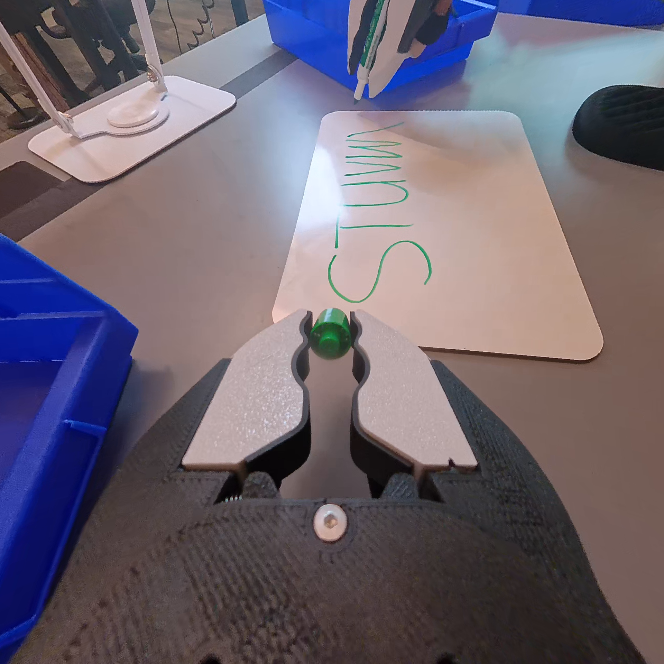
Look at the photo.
Does pixel (205, 425) fall at a range of less than 10 centimetres from the camera? Answer yes or no.
Yes
For this image, is pixel (374, 371) less than 20 centimetres away from the camera? Answer yes or no.
Yes
Depth reading at pixel (184, 52)? Use a full sentence.
Measured from the camera, pixel (184, 52) is 241.4 centimetres away.
Which lies at a shorter distance from the camera: pixel (470, 359) or pixel (542, 484)? Use a full sentence.
Of pixel (470, 359) and pixel (542, 484), the lower depth value goes to pixel (542, 484).
Estimate the distance from the camera to pixel (559, 22). Use a full sentence.
The camera depth at pixel (559, 22) is 46.0 centimetres.
How far is pixel (571, 203) from where the picture was taken? Use a full sentence.
Measured from the camera, pixel (571, 203) is 25.5 centimetres away.
what is distance between pixel (559, 22) and pixel (571, 203)
Use a full sentence.
The distance from pixel (559, 22) to pixel (571, 203) is 46.8 centimetres.
